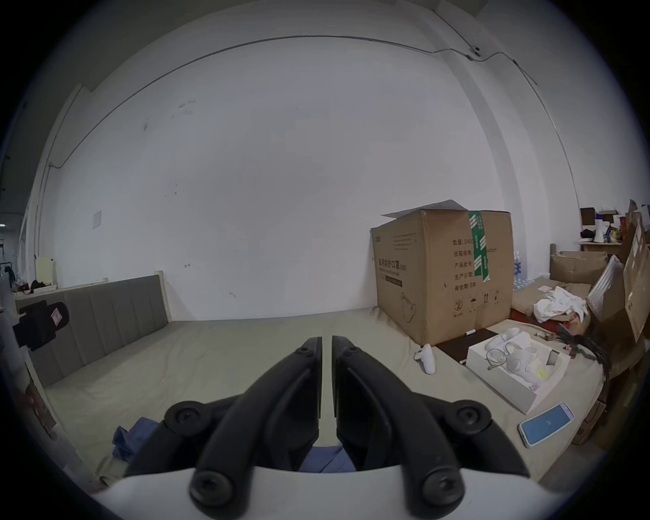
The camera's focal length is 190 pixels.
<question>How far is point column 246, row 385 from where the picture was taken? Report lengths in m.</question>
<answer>0.470 m.</answer>
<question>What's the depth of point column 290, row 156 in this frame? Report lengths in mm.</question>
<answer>It's about 1133 mm away.</answer>
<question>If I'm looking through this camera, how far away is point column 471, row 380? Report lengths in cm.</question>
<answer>Somewhere near 34.9 cm.</answer>
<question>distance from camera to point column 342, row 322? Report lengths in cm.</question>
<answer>Roughly 96.9 cm from the viewpoint.</answer>
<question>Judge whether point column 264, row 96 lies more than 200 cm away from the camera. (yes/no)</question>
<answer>no</answer>
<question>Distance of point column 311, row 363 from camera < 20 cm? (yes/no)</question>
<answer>yes</answer>
